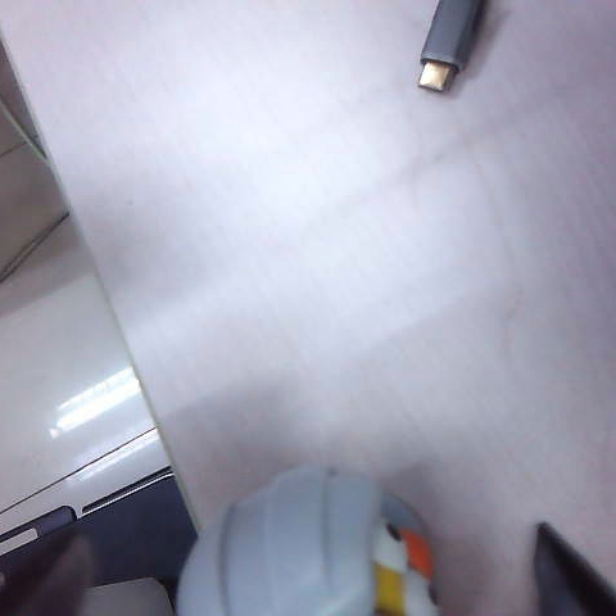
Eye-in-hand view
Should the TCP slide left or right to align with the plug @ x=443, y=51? right
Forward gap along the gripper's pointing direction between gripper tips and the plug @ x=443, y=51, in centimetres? 10.9
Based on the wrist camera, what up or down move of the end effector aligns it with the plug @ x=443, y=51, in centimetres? 5.8 up
